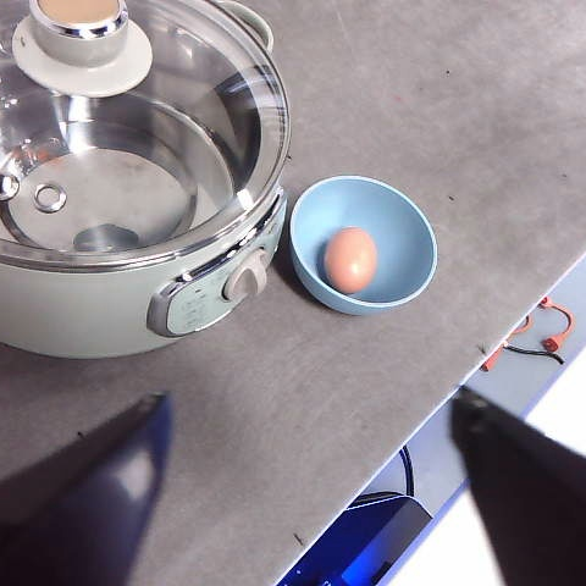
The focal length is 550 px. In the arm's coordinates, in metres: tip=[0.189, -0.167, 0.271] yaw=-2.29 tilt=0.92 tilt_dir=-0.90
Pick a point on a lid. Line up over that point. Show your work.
Lid: at (40, 177)
Going straight down, the gripper lands at: (221, 547)
Error right in the picture ≈ -0.151 m
Error up in the picture ≈ 0.236 m
Picture right, in the arm's axes = (cos(yaw), sin(yaw)) = (cos(-2.29), sin(-2.29)) = (-0.659, -0.752)
Picture up, in the arm's axes = (-sin(yaw), cos(yaw)) = (0.752, -0.659)
Move = error right × picture right + error up × picture up = -0.151 × (-0.659, -0.752) + 0.236 × (0.752, -0.659) = (0.277, -0.042) m
Goal = tip + move = (0.189, -0.167) + (0.277, -0.042) = (0.466, -0.209) m
Distance to move = √(0.277² + (-0.042)²) = 0.280 m
Lined up to begin with (within 0.02 m)? 0.280 ≥ 0.02, so no
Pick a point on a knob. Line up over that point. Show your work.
Knob: at (247, 281)
Going straight down, the gripper lands at: (221, 547)
Error right in the picture ≈ -0.003 m
Error up in the picture ≈ 0.137 m
Picture right, in the arm's axes = (cos(yaw), sin(yaw)) = (cos(-2.29), sin(-2.29)) = (-0.659, -0.752)
Picture up, in the arm's axes = (-sin(yaw), cos(yaw)) = (0.752, -0.659)
Move = error right × picture right + error up × picture up = -0.003 × (-0.659, -0.752) + 0.137 × (0.752, -0.659) = (0.105, -0.088) m
Goal = tip + move = (0.189, -0.167) + (0.105, -0.088) = (0.294, -0.255) m
Distance to move = √(0.105² + (-0.088)²) = 0.137 m
Lined up to begin with (within 0.02 m)? 0.137 ≥ 0.02, so no
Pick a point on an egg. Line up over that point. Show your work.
Egg: at (349, 253)
Going straight down, the gripper lands at: (221, 547)
Error right in the picture ≈ 0.082 m
Error up in the picture ≈ 0.211 m
Picture right, in the arm's axes = (cos(yaw), sin(yaw)) = (cos(-2.29), sin(-2.29)) = (-0.659, -0.752)
Picture up, in the arm's axes = (-sin(yaw), cos(yaw)) = (0.752, -0.659)
Move = error right × picture right + error up × picture up = 0.082 × (-0.659, -0.752) + 0.211 × (0.752, -0.659) = (0.105, -0.201) m
Goal = tip + move = (0.189, -0.167) + (0.105, -0.201) = (0.294, -0.368) m
Distance to move = √(0.105² + (-0.201)²) = 0.227 m
Lined up to begin with (within 0.02 m)? 0.227 ≥ 0.02, so no
